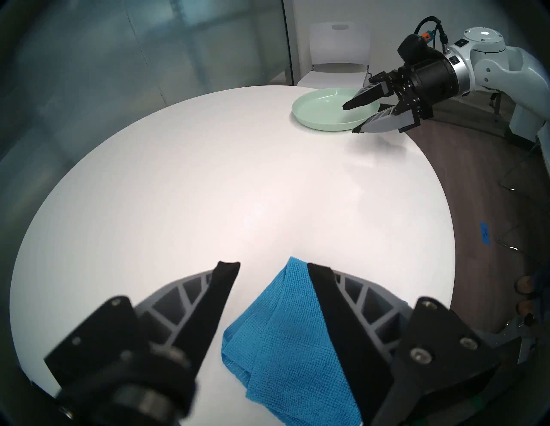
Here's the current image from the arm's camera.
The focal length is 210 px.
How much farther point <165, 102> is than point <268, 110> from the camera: 35.9 cm.
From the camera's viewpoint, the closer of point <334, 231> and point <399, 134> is point <334, 231>.
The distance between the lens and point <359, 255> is 22.7 cm.
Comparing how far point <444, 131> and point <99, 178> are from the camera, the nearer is point <99, 178>.
